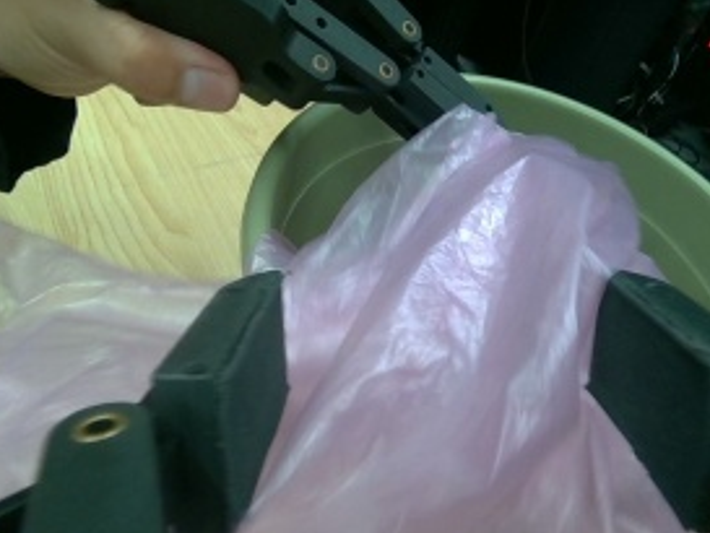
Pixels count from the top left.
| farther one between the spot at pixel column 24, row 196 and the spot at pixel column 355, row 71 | spot at pixel column 24, row 196 |
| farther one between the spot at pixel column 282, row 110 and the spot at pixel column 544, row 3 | spot at pixel column 544, row 3 |
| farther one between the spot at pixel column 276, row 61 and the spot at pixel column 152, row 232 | spot at pixel column 152, row 232 |
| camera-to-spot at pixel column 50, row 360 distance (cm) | 34.8 |
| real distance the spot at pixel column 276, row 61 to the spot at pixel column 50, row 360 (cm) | 27.4 |
